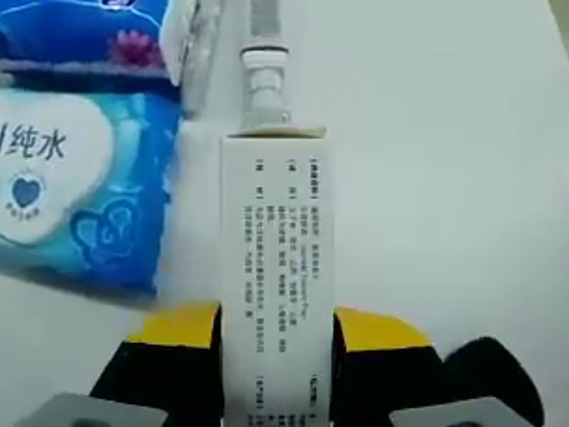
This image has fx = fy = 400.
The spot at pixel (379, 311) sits 21.7 cm from the camera.
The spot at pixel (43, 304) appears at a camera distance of 20.0 cm.
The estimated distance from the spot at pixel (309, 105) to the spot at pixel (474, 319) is 17.0 cm.
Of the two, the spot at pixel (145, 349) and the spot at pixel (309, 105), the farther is the spot at pixel (309, 105).
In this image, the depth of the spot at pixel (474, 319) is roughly 21.9 cm.
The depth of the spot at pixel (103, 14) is 17.3 cm.
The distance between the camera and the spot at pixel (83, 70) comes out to 20.1 cm.
